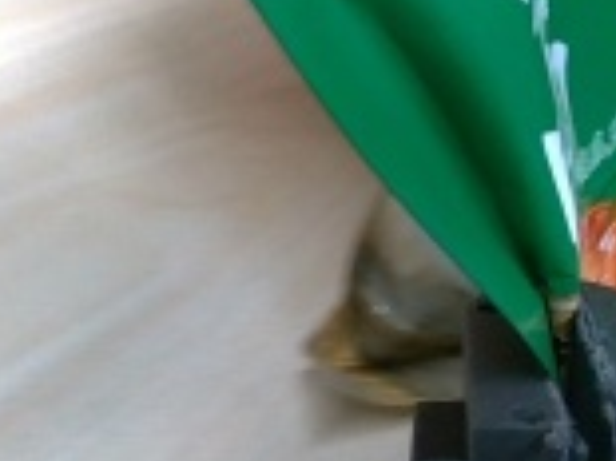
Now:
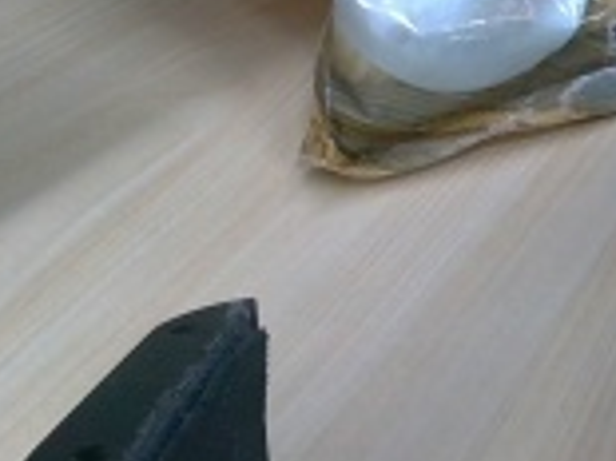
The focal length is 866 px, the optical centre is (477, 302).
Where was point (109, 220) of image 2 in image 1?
[23, 396]
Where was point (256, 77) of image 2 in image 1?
[263, 196]
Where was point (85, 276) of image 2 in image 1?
out of view
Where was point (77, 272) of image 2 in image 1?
out of view
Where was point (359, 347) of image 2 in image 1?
out of view
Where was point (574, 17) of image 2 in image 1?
out of view
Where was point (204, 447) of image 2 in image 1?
on the gripper
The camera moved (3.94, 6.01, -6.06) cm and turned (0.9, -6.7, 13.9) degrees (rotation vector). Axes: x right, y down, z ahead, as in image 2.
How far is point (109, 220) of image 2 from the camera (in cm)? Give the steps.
Same point in image 1: (23, 396)
Lens distortion: small
Without the rotation = (23, 396) rotated by (-0.9, 6.7, -13.9) degrees = (178, 494)
Disparity in y = 494 − 220 = 274 px
Pixels from centre = 494 − 302 = 192 px
Depth = (focal length × move down − pixels from centre × move ahead) / disparity = (866 × 6.01 − 192 × (-6.06)) / 274 = (5204.66 − (-1163.52)) / 274 = 6368.18 / 274 = 23.2 cm
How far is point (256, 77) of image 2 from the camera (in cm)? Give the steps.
Same point in image 1: (263, 196)
Lens distortion: small
Without the rotation = (263, 196) rotated by (-0.9, 6.7, -13.9) degrees = (350, 253)
Disparity in y = 253 − 77 = 176 px
Pixels from centre = 253 − 302 = -49 px
Depth = (focal length × move down − pixels from centre × move ahead) / disparity = (866 × 6.01 − (-49) × (-6.06)) / 176 = (5204.66 − 296.94) / 176 = 4907.72 / 176 = 27.9 cm
